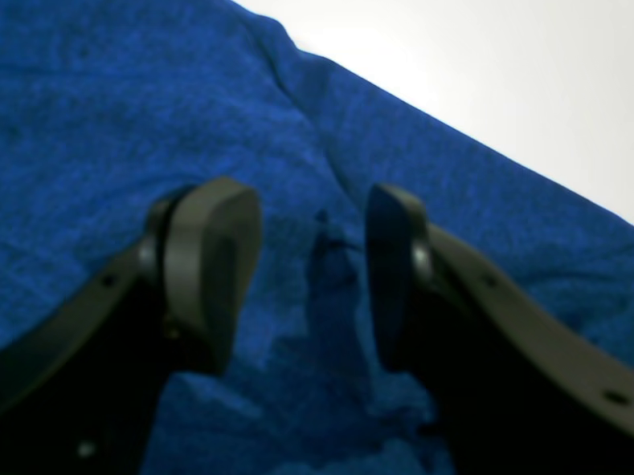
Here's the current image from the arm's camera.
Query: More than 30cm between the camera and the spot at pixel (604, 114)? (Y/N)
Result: N
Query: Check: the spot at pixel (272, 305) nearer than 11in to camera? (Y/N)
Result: Y
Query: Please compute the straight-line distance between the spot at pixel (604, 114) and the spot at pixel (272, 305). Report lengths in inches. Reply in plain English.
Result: The estimated distance from the spot at pixel (272, 305) to the spot at pixel (604, 114) is 6.2in.
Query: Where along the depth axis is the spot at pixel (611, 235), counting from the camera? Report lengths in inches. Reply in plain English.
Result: The depth of the spot at pixel (611, 235) is 6.1in.
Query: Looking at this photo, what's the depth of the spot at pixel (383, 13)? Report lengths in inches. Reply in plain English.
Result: The z-distance from the camera to the spot at pixel (383, 13) is 6.5in.
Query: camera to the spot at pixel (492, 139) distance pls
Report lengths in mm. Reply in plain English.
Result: The spot at pixel (492, 139) appears at a camera distance of 178mm.
